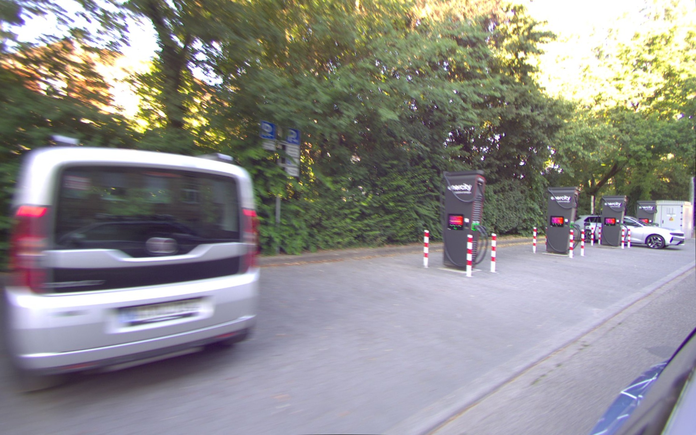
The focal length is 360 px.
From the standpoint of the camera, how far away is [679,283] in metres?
8.06

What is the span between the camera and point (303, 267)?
8.04 m

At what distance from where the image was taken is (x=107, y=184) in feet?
8.51

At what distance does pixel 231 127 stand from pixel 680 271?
40.2ft

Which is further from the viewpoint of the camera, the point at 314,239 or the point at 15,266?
the point at 314,239

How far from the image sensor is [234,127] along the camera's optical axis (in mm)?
8630

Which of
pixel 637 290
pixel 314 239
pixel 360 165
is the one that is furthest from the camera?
pixel 360 165

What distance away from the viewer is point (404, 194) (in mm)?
12459

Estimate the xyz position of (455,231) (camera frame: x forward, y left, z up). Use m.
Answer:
(8.85, -2.77, -0.43)

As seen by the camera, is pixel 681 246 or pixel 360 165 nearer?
pixel 360 165

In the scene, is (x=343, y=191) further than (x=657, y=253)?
No

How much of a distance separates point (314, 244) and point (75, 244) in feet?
26.0

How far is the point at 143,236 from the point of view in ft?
8.73

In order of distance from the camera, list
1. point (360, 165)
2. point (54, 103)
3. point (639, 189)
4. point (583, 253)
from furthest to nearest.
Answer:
point (639, 189), point (583, 253), point (360, 165), point (54, 103)

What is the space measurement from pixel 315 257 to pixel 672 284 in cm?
820

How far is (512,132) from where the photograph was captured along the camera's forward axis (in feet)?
51.2

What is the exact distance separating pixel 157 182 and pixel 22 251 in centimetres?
93

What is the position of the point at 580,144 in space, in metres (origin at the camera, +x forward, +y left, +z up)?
(17.27, -11.37, 3.17)

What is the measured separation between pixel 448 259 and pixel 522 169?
1226 cm

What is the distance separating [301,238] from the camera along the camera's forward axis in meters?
9.74

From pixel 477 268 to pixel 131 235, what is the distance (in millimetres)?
7879

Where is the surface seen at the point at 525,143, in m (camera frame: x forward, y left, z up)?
(17.00, -8.58, 3.18)

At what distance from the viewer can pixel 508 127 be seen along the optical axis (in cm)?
1577
